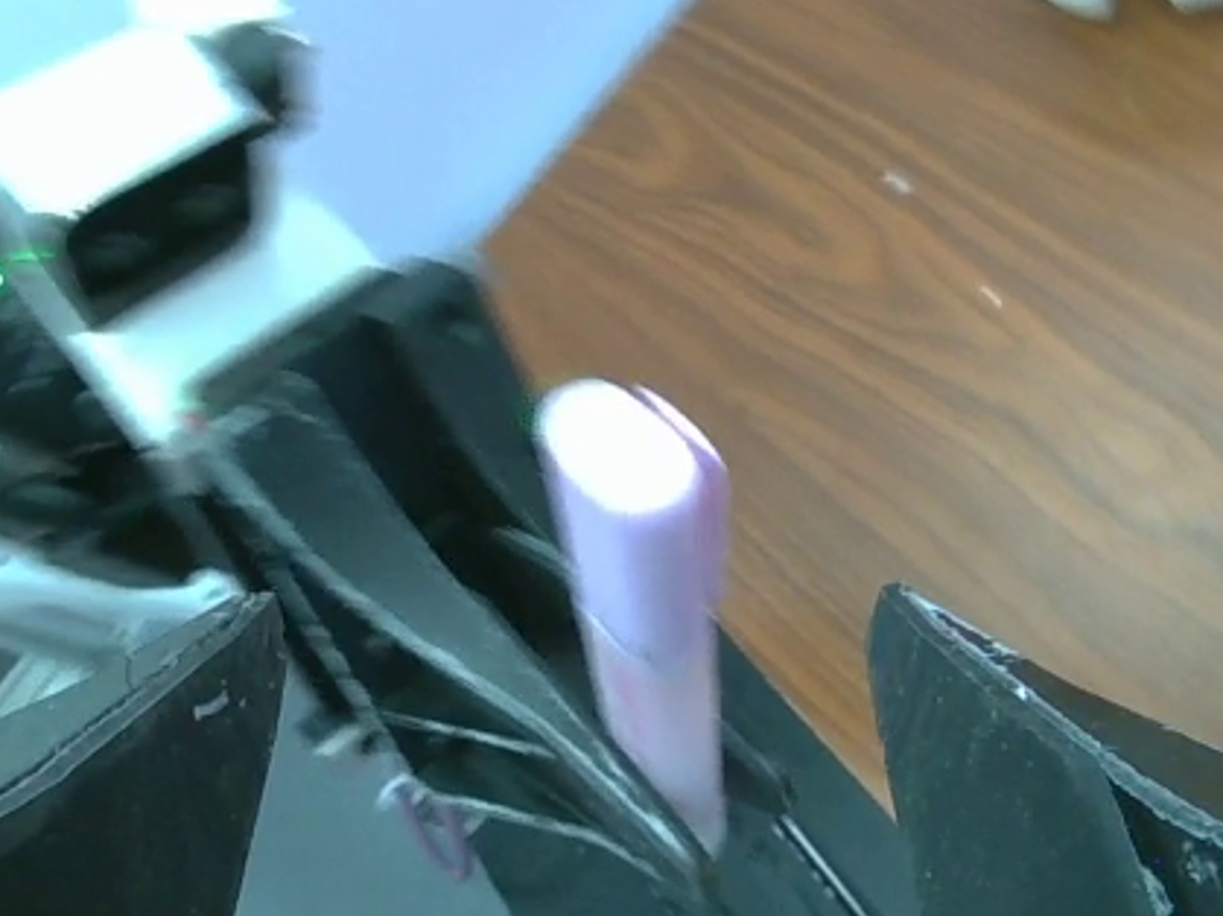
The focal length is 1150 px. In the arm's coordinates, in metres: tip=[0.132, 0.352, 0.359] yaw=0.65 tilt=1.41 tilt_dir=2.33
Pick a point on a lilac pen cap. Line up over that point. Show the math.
Lilac pen cap: at (631, 476)
Where the gripper would land: (672, 672)
Error right in the picture ≈ 0.013 m (measured in the arm's xy plane; from this camera angle, the point appears left of the landing spot)
Error up in the picture ≈ 0.015 m
Picture right, in the arm's axes = (cos(yaw), sin(yaw)) = (cos(0.65), sin(0.65)) = (0.796, 0.605)
Picture up, in the arm's axes = (-sin(yaw), cos(yaw)) = (-0.605, 0.796)
Move = error right * picture right + error up * picture up = 0.013 * (0.796, 0.605) + 0.015 * (-0.605, 0.796) = (0.001, 0.020) m
Target = tip + move = (0.132, 0.352) + (0.001, 0.020) = (0.133, 0.372) m
Distance to move = sqrt(0.001^2 + 0.020^2) = 0.02002 m
Lined up to begin with (within 0.02 m)? 0.02002 >= 0.02, so no
